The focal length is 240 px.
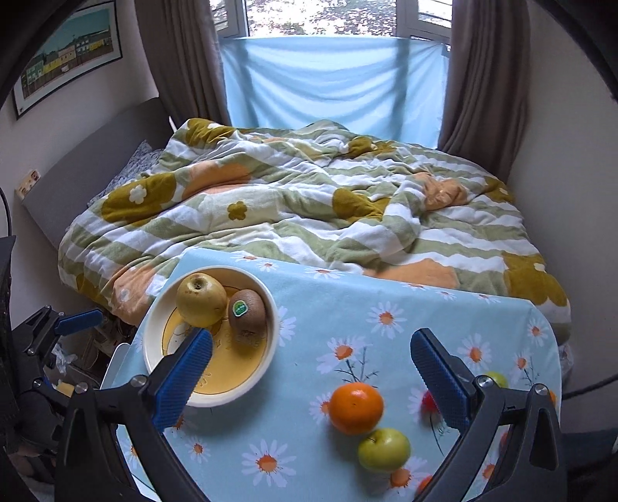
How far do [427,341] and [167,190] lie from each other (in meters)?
0.913

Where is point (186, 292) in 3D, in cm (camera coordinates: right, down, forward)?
(-15.4, 3.6, 26.8)

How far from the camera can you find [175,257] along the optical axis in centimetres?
64.8

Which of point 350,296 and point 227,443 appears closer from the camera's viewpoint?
point 227,443

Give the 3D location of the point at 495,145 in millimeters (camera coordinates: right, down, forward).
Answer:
(1037, -661, 892)

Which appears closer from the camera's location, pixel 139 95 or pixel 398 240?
pixel 398 240

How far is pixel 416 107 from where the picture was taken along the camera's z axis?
3.460 ft

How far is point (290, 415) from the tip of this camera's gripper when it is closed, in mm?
177

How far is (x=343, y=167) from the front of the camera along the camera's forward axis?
0.913 meters

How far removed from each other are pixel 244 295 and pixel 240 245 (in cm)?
38.7

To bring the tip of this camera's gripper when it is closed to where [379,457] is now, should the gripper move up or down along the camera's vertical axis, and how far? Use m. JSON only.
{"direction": "down", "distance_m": 0.149}

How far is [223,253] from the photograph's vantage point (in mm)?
417

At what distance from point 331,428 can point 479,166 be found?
1326 mm

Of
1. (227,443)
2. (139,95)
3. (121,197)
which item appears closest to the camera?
(227,443)

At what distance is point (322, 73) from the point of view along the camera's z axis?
3.371 ft

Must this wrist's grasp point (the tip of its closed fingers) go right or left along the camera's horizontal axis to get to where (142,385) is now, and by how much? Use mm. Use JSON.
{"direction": "left", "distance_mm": 61}

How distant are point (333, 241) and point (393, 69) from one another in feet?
3.657

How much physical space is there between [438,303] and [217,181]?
794 mm

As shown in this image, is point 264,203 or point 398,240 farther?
point 264,203

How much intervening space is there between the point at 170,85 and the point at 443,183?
1599mm

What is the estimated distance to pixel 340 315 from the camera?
313 millimetres

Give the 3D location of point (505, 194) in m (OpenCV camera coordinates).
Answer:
(0.858, -0.305, 0.741)

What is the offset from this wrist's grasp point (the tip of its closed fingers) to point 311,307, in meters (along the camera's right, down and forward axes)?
(0.002, 0.024, 0.195)

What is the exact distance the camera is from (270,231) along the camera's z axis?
26.53 inches

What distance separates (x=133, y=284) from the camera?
593 mm

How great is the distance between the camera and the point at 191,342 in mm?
93

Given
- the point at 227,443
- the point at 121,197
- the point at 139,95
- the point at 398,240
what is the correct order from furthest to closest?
the point at 139,95
the point at 121,197
the point at 398,240
the point at 227,443
